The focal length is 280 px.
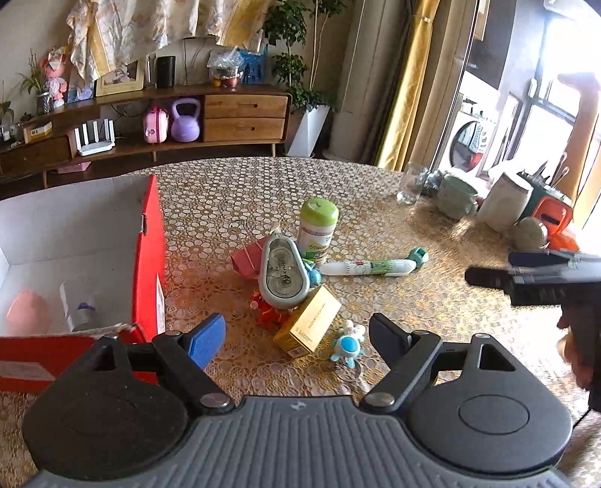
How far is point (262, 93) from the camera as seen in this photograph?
4.632 feet

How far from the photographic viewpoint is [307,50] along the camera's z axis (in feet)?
4.733

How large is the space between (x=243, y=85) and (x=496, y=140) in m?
2.123

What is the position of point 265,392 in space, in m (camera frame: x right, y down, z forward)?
(-0.029, 0.123, 0.223)

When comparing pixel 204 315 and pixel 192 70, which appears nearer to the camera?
pixel 204 315

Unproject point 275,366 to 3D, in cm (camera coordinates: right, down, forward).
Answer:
(-2.2, 10.6, 24.4)

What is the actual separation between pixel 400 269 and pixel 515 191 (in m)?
0.387

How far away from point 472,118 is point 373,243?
192.8 centimetres

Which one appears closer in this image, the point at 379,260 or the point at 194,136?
the point at 379,260

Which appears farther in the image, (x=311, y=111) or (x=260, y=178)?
(x=311, y=111)

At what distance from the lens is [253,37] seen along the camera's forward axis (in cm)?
130.1

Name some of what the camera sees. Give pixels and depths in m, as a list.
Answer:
- small bottle [81, 312]: 0.206 m
- small blue-and-white toy [348, 344]: 0.254 m
- grey oval case [282, 272]: 0.283 m
- white pen [370, 267]: 0.348 m
- green-capped bottle [317, 229]: 0.319 m
- yellow box [308, 323]: 0.247 m

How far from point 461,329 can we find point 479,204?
0.399m

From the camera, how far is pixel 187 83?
1.449m

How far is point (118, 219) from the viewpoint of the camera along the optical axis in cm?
28.7

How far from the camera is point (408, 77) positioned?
133.6cm

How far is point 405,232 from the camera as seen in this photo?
461mm

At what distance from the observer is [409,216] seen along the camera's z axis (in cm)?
50.7
